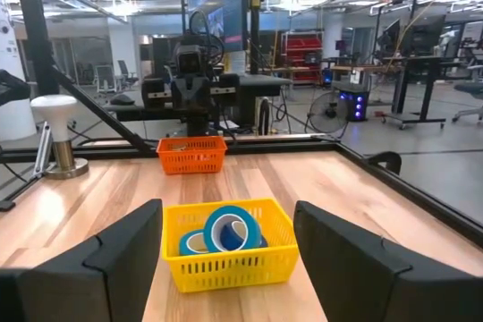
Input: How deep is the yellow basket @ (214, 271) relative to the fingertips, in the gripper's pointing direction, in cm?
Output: 15
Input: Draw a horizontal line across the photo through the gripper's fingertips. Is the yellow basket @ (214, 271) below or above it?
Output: below
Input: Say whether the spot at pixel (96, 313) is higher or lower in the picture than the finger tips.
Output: lower
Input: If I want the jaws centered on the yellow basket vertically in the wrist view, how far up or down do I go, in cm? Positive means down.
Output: 16
